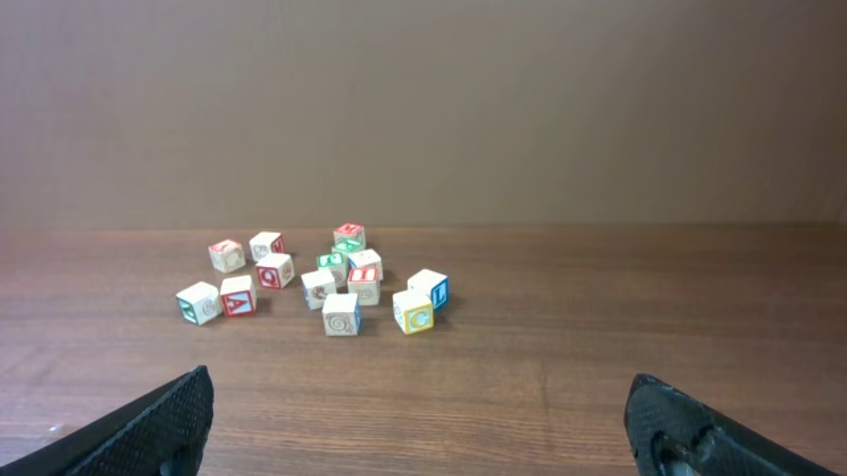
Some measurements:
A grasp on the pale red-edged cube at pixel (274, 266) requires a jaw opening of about 0.040m.
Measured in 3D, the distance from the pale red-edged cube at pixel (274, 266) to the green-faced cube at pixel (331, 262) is 0.066m.
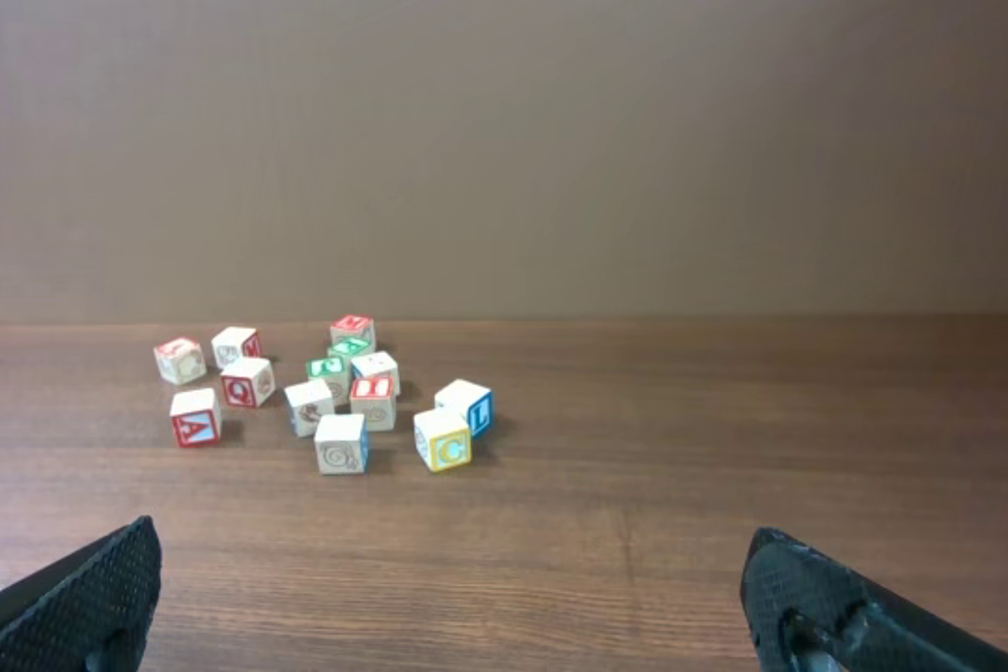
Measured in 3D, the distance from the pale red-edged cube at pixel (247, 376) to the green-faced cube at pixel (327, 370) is 0.066m.
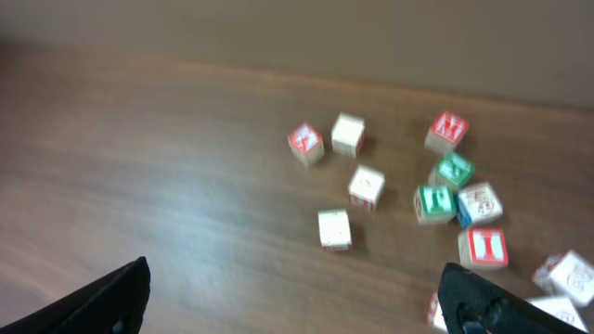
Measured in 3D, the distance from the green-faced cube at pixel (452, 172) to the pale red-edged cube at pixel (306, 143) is 0.157m.
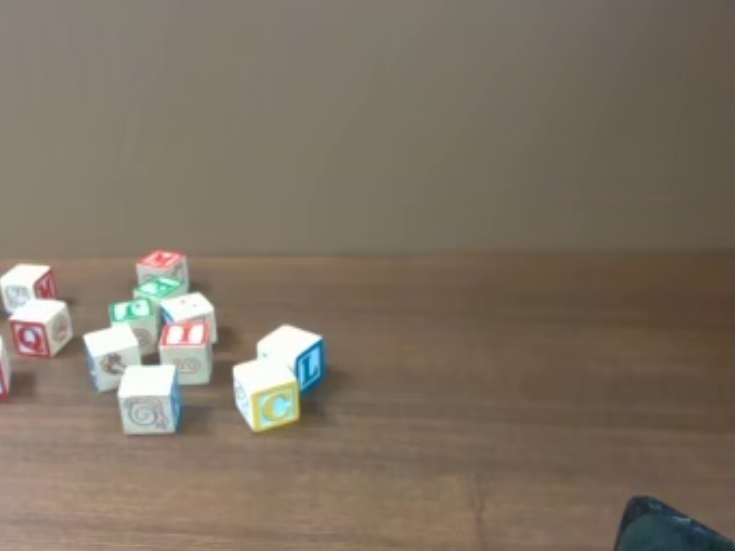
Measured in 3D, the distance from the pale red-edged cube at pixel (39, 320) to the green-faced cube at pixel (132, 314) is 0.066m.
